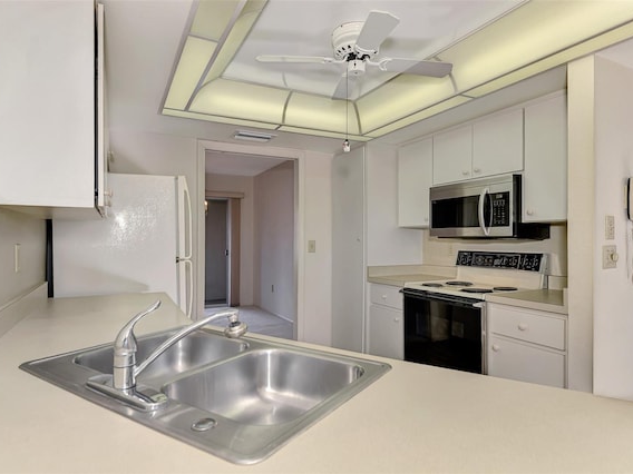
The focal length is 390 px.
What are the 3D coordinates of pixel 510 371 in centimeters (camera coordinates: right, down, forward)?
(112, 77, 226)

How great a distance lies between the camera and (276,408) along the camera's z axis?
3.52ft

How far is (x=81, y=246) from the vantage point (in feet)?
7.01

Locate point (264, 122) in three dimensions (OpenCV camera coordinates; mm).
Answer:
(-385, -845, 2852)

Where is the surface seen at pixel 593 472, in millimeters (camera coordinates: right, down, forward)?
(375, 319, 535)

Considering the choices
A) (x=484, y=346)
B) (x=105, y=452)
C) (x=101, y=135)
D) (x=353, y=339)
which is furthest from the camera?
(x=353, y=339)

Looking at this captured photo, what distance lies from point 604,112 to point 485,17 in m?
0.74

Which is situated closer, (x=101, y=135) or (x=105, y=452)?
(x=105, y=452)

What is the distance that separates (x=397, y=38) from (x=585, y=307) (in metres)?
1.64

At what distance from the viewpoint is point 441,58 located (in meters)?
2.26

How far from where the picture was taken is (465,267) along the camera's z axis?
3.24 m

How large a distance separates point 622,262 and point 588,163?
0.55 metres

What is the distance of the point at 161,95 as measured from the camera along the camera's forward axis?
2225 mm

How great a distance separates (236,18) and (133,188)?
122 centimetres

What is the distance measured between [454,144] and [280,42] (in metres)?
1.53

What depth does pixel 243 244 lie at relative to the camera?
6.50 m

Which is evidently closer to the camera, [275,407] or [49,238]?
[275,407]

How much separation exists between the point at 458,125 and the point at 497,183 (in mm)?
579

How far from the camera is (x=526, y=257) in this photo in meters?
2.74

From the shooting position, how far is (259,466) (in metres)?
0.53

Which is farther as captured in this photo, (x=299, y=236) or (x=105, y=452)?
(x=299, y=236)

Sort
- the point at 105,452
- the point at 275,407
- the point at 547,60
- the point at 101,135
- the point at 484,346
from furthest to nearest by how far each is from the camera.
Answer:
the point at 484,346, the point at 547,60, the point at 101,135, the point at 275,407, the point at 105,452

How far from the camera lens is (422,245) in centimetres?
372
